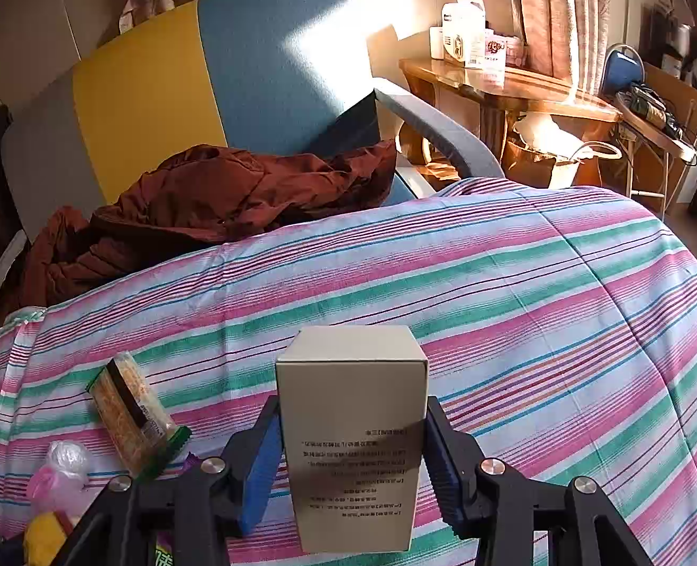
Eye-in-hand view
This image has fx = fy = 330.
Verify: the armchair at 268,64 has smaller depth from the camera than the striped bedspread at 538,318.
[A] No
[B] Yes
[A] No
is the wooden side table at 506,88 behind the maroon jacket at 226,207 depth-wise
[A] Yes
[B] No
[A] Yes
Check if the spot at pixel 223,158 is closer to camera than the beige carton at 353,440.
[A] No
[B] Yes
[A] No
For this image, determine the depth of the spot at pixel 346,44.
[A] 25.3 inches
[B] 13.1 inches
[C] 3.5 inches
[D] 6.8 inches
[A] 25.3 inches
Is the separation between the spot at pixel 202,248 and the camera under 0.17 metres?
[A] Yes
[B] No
[B] No
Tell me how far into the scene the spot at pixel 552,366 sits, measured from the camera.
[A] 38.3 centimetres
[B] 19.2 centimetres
[B] 19.2 centimetres
